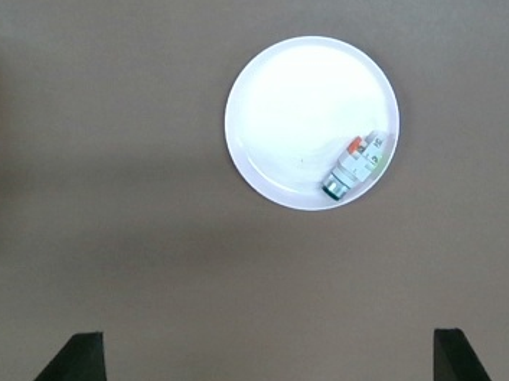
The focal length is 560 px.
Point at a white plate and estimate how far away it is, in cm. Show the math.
Location: (310, 93)
Opposite edges: (225, 123), (398, 123)
Span in the image = 398 - 225 = 173 px
Actual span ≈ 18.4 cm
Depth = focal length × actual span / span in the image = 560 × 18.4 / 173 = 59.6 cm
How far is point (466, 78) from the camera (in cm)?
60.3
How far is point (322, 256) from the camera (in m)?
0.625
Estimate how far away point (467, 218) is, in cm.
62.1
